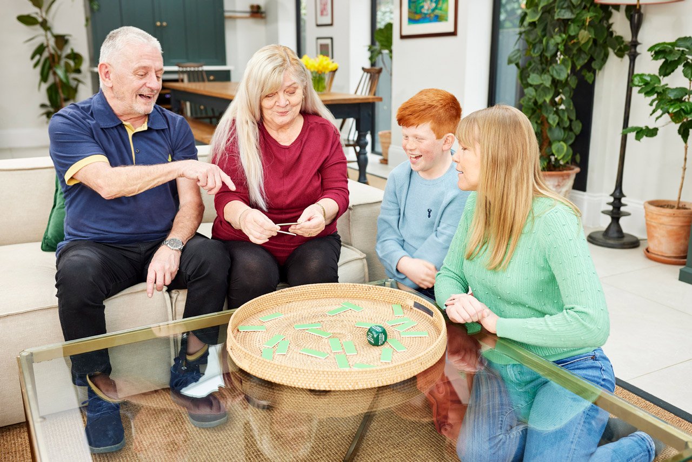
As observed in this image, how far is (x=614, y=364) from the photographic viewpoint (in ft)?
7.06

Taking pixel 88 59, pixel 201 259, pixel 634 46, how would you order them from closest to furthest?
1. pixel 201 259
2. pixel 634 46
3. pixel 88 59

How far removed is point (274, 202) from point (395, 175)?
0.39 meters

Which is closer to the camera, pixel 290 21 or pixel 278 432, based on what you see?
pixel 278 432

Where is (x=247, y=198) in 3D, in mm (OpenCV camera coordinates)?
(-307, -102, 1917)

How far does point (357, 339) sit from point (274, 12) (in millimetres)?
7504

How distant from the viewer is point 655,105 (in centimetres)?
317

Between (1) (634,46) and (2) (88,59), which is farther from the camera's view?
(2) (88,59)

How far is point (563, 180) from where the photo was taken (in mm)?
3744

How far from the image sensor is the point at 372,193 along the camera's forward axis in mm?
2379

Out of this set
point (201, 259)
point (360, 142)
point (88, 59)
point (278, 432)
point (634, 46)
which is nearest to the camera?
point (278, 432)

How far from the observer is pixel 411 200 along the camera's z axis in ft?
6.39

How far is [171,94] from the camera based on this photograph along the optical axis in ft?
19.6

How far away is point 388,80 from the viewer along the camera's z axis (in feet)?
21.3

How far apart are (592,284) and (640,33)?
2.78 meters

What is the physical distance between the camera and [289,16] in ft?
26.3

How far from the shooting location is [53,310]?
1.70 m

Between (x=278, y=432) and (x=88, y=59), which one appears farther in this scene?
(x=88, y=59)

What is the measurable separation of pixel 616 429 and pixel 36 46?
7.52m

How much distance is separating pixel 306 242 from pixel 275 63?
55 centimetres

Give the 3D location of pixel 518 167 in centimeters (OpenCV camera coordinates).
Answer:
(37, -14, 132)

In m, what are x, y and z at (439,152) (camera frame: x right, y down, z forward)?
(0.28, -0.24, 1.85)

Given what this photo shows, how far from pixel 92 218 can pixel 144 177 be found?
8.7 inches
